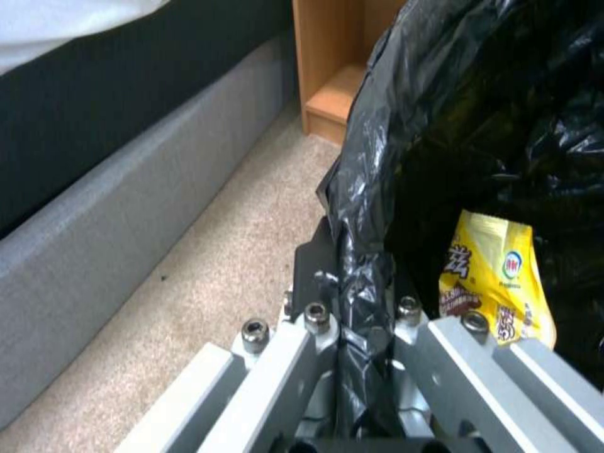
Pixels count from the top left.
Prompt: Is the spot at pixel 61,397 out past 1000 millimeters from the camera? Return a boolean.
Response: false

Prompt: Which lies at the greater depth: the spot at pixel 193,186 or the spot at pixel 87,340?
Response: spot at pixel 193,186

Prompt: Distance of the spot at pixel 342,62 from the lens? Report lengths in millimeters. Digits only.
Response: 816

Prompt: Please verify whether the lens is less than 850 millimeters from the spot at pixel 53,364. Return a boolean.
Response: true

Prompt: Say the depth of the spot at pixel 129,228. Report lengths in millimeters. Digits only.
Response: 506

Prompt: Find the distance between the spot at pixel 177,257 and the camera. Report lengths in millimeters. Digits only.
Response: 604

Prompt: Q: distance between the spot at pixel 193,186 and the spot at pixel 129,228? Report lengths in millimeters. Digits only.
Response: 141

